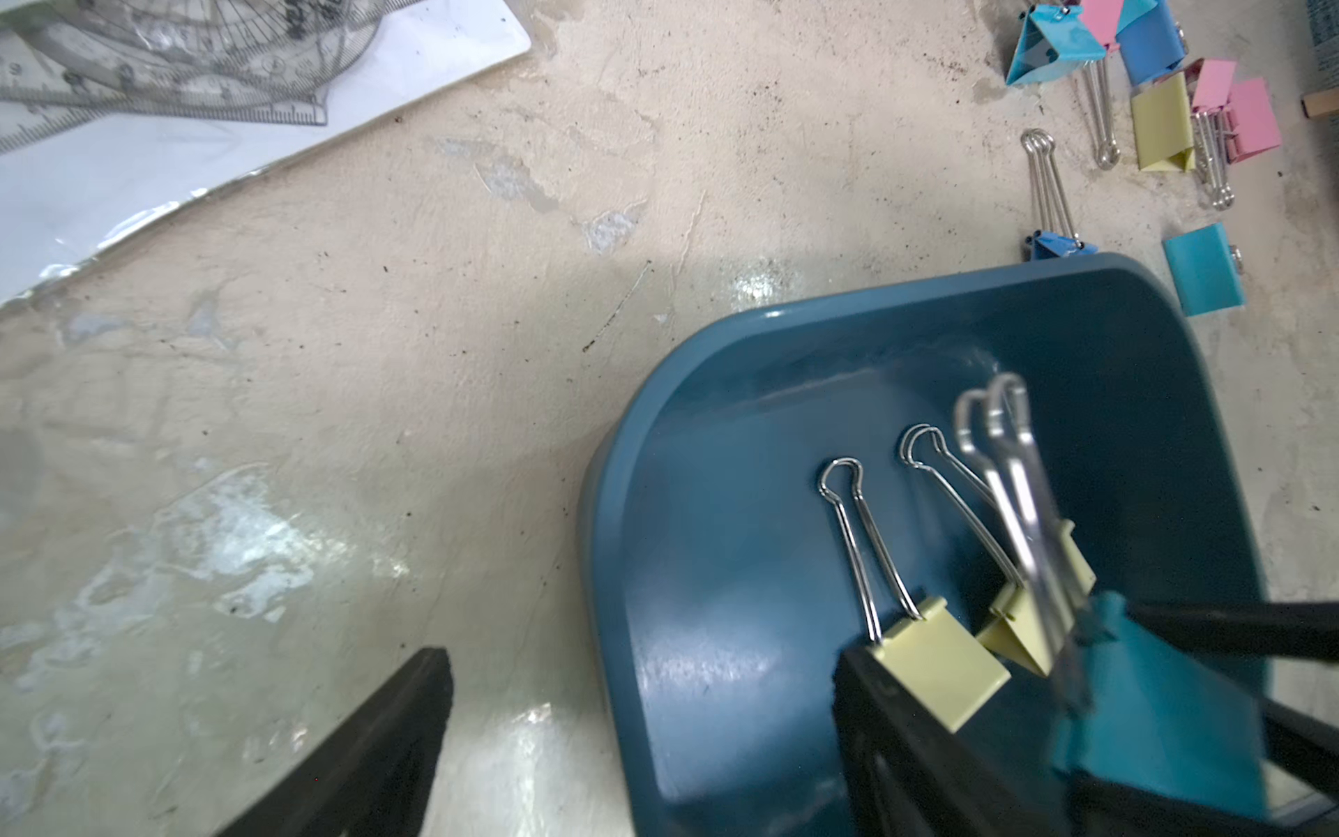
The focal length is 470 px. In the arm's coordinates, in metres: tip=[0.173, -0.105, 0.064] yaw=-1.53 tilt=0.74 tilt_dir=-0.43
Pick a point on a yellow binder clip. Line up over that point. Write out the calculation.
Yellow binder clip: pixel (927, 652)
Where the gripper would land: (592, 616)
Offset right in the picture: about 0.125 m
Offset up in the picture: about -0.020 m
Picture right, in the arm's axes = (cos(yaw), sin(yaw)) = (cos(-1.53), sin(-1.53)) = (0.041, -0.999)
Picture up, in the arm's axes = (-sin(yaw), cos(yaw)) = (0.999, 0.041)
Move = offset right * picture right + offset up * picture up = 0.125 * (0.041, -0.999) + (-0.020) * (0.999, 0.041) = (-0.015, -0.126) m
Target = tip + move = (0.173, -0.105) + (-0.015, -0.126) = (0.158, -0.231) m
Distance to move = sqrt((-0.015)^2 + (-0.126)^2) = 0.127 m
Lined up before the move (within 0.02 m)? 0.127 >= 0.02, so no
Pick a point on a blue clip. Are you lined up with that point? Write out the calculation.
Blue clip: pixel (1057, 44)
Where the gripper would land: (592, 616)
Offset right in the picture: about 0.232 m
Offset up in the picture: about 0.245 m
Picture right, in the arm's axes = (cos(yaw), sin(yaw)) = (cos(-1.53), sin(-1.53)) = (0.041, -0.999)
Picture up, in the arm's axes = (-sin(yaw), cos(yaw)) = (0.999, 0.041)
Move = offset right * picture right + offset up * picture up = 0.232 * (0.041, -0.999) + 0.245 * (0.999, 0.041) = (0.254, -0.222) m
Target = tip + move = (0.173, -0.105) + (0.254, -0.222) = (0.427, -0.327) m
Distance to move = sqrt(0.254^2 + (-0.222)^2) = 0.337 m
Lined up (within 0.02 m)? 0.337 >= 0.02, so no
